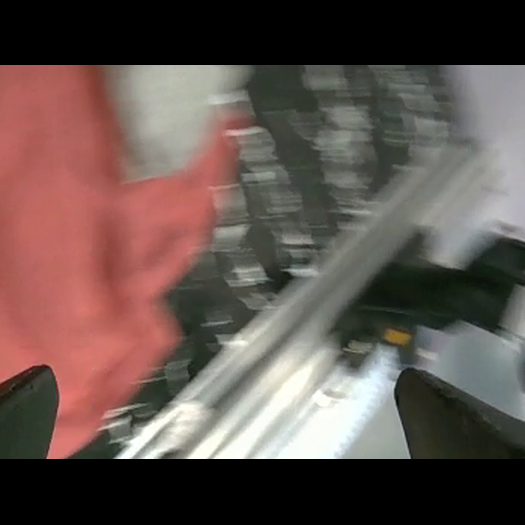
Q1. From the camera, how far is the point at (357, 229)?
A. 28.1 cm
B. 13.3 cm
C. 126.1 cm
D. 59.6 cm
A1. D

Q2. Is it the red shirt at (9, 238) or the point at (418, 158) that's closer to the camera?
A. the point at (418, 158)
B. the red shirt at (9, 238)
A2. B

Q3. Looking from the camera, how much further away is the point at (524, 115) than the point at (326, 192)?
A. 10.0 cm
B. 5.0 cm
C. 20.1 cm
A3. C

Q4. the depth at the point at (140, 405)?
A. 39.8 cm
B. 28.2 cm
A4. A

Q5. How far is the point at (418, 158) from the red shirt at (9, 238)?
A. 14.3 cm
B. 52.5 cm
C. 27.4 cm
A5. B

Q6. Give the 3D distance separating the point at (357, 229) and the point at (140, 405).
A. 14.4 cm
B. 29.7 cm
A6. B

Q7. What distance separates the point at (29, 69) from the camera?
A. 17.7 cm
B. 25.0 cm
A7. B

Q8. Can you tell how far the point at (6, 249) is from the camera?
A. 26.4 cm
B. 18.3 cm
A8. A

